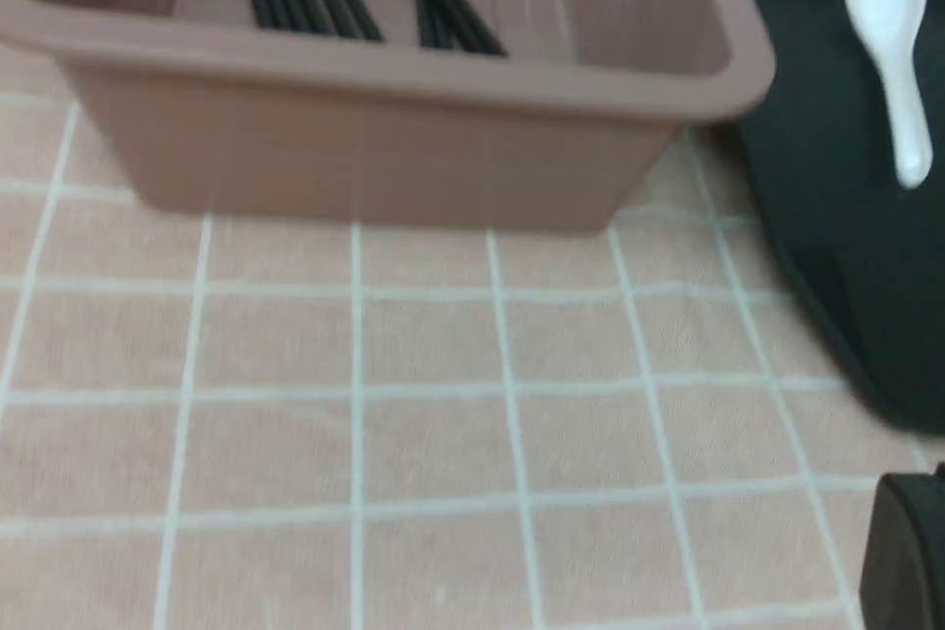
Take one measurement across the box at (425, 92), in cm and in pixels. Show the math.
Actual span ~ 19.4 cm
Edges: (74, 92), (765, 92)
Span in pixels = 765 - 74 = 691 px
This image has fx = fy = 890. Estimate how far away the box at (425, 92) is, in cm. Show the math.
Depth = focal length * actual span / span in pixels = 890 * 19.4 / 691 = 25.0 cm
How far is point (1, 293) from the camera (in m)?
0.27
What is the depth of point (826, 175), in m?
0.40
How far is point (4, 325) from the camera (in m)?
0.26
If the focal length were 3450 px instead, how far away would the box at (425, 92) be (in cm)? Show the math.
Depth = focal length * actual span / span in pixels = 3450 * 19.4 / 691 = 96.9 cm
